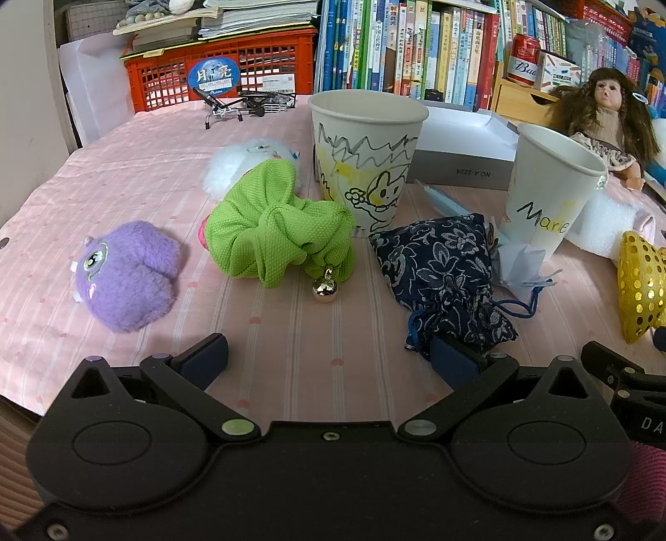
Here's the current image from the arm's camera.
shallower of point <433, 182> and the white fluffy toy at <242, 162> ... The white fluffy toy at <242, 162>.
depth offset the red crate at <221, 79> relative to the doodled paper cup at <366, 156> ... 0.31 meters.
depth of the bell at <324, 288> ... 0.17 meters.
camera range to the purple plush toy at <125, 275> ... 0.14 meters.
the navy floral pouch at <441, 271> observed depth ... 0.16 meters.
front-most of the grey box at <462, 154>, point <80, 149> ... The grey box at <462, 154>.
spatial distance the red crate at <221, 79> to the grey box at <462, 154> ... 0.47 meters.
